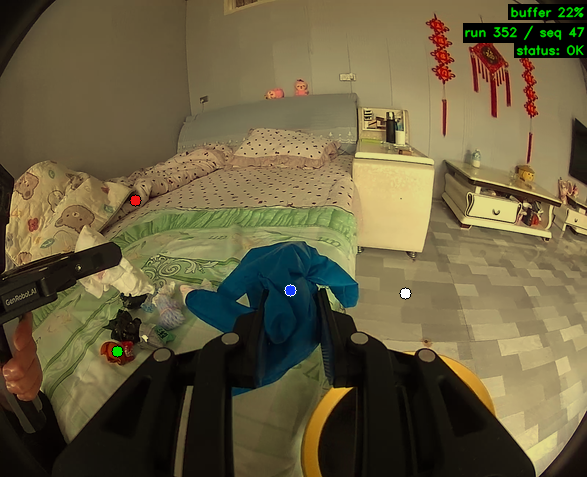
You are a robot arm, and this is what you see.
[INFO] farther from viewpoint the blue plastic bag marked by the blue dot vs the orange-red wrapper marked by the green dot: The orange-red wrapper
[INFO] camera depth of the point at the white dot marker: 1.020 metres
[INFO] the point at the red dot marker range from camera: 1.117 metres
